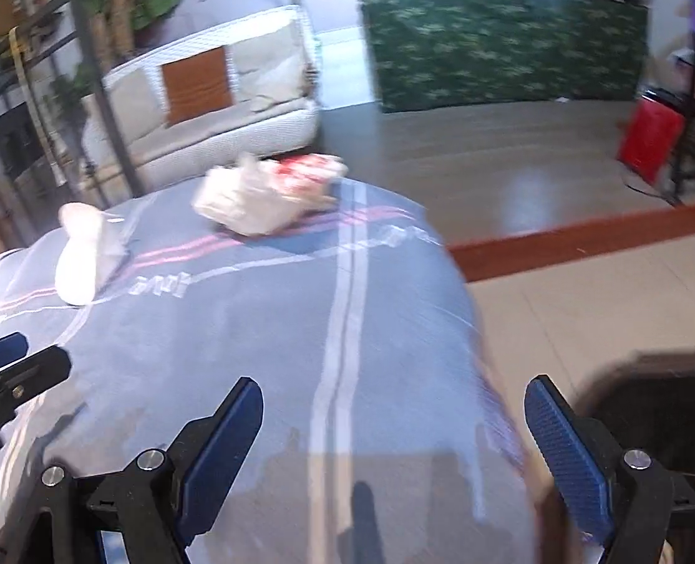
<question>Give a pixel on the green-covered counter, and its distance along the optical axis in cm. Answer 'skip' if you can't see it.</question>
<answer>(507,47), 175 cm</answer>
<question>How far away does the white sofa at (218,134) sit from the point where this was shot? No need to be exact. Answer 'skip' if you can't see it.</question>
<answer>131 cm</answer>
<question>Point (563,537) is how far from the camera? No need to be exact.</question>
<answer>15 cm</answer>
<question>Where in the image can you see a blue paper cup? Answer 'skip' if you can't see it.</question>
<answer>skip</answer>
